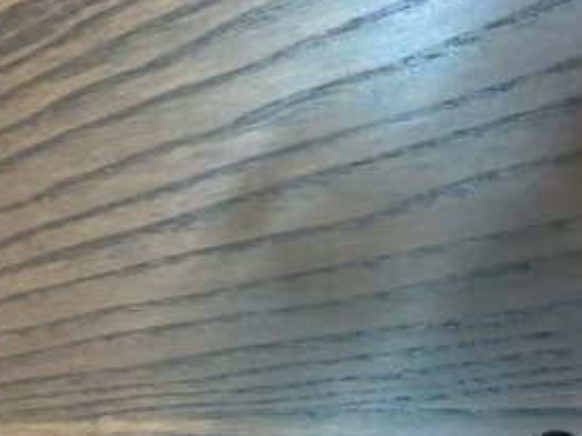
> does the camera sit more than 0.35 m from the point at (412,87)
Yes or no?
No.
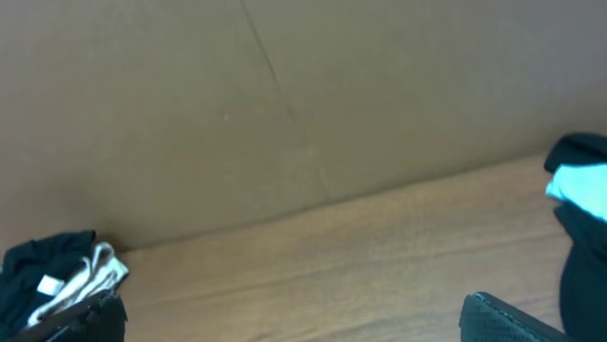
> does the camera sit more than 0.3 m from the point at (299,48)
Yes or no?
Yes.
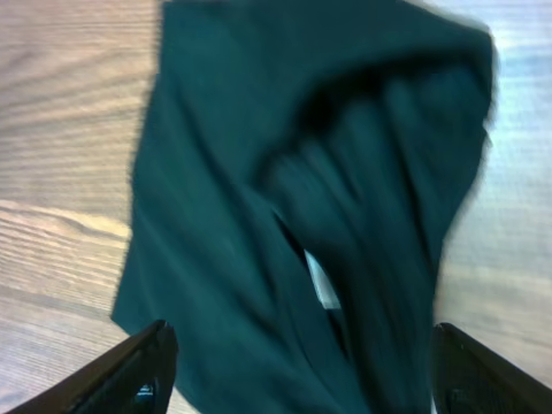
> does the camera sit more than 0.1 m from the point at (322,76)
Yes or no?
Yes.
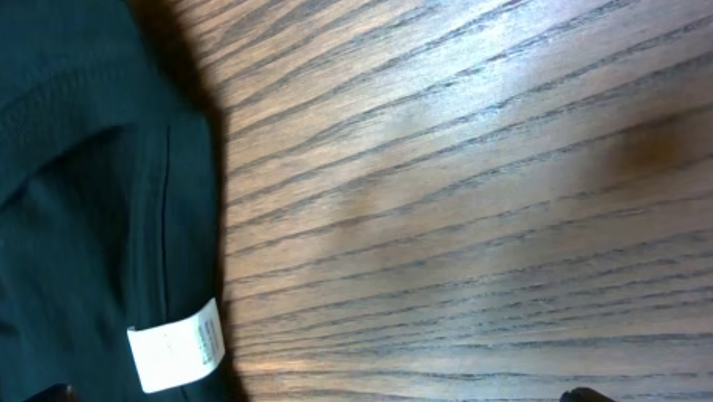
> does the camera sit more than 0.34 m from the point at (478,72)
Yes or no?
No.
